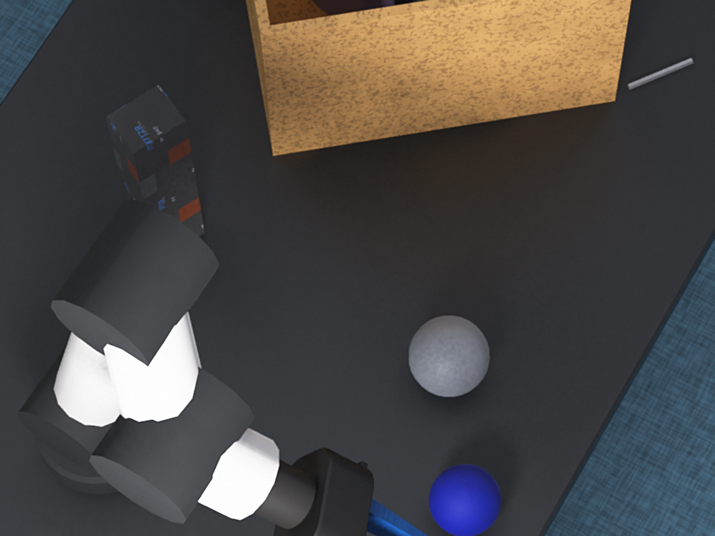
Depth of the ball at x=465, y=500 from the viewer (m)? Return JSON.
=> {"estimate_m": 2.17}
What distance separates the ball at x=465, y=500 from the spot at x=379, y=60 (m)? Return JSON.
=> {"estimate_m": 0.36}
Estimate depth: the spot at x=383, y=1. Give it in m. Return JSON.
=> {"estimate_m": 2.26}
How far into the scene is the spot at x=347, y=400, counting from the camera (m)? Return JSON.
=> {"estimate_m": 2.26}
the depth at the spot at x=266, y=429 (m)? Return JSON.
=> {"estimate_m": 2.25}
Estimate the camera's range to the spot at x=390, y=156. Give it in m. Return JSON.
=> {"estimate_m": 2.35}
